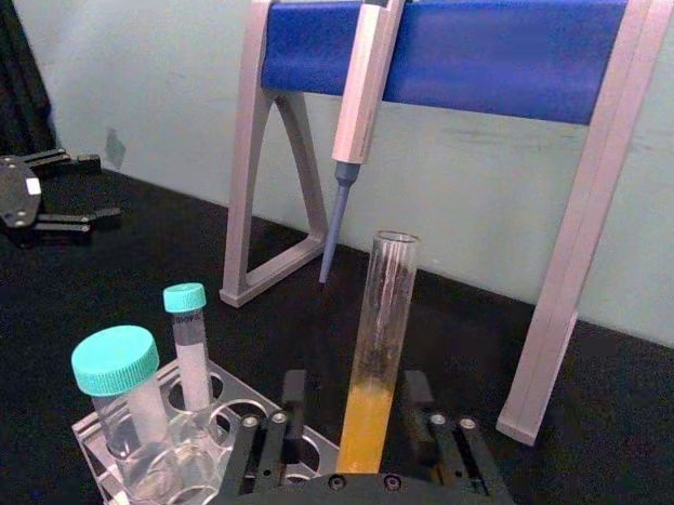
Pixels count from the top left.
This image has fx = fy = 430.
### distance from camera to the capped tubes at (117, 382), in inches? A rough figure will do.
7 inches

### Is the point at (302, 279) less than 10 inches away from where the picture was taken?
No

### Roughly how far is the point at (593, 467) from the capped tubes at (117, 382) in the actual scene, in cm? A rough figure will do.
29 centimetres

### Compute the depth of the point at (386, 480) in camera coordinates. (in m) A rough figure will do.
0.10 metres

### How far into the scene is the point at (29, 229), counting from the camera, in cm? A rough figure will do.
31 centimetres

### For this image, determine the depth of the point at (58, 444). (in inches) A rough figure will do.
11 inches

